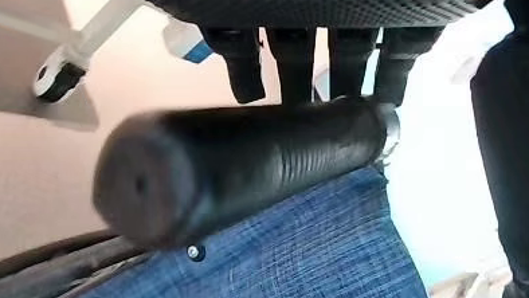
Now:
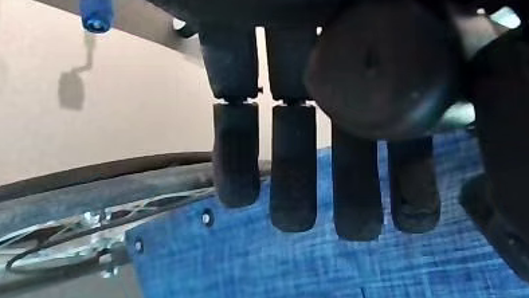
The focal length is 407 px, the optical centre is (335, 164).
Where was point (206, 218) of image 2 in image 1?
out of view
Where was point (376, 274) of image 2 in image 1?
out of view
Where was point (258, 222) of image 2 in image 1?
out of view
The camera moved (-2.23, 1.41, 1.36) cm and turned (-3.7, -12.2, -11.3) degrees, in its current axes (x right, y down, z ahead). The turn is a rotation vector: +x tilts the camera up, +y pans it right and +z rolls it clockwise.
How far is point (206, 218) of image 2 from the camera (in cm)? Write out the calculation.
Same point in image 1: out of view, so can't triangulate
Estimated depth ≈ 33.5 cm
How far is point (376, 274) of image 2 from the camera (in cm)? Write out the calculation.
Same point in image 1: out of view, so can't triangulate
Estimated depth ≈ 23.3 cm
